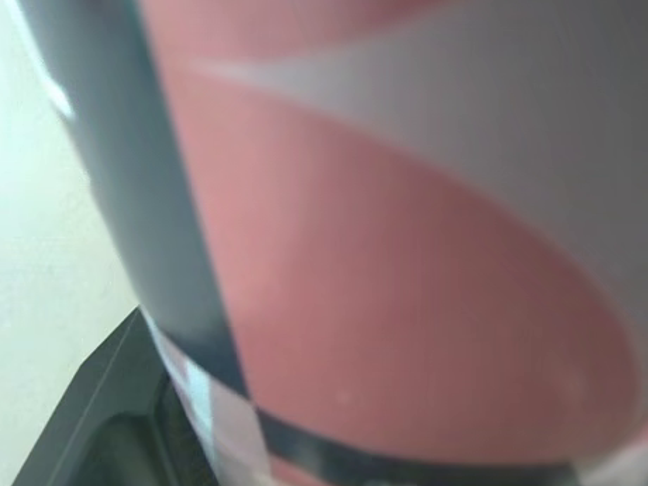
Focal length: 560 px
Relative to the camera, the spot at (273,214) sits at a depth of 5 centimeters.
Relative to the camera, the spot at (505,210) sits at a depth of 4 centimeters.
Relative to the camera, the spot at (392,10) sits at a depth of 4 centimeters.
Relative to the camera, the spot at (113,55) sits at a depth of 5 centimeters.
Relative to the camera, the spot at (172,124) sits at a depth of 5 centimeters.
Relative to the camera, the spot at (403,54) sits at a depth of 4 centimeters.
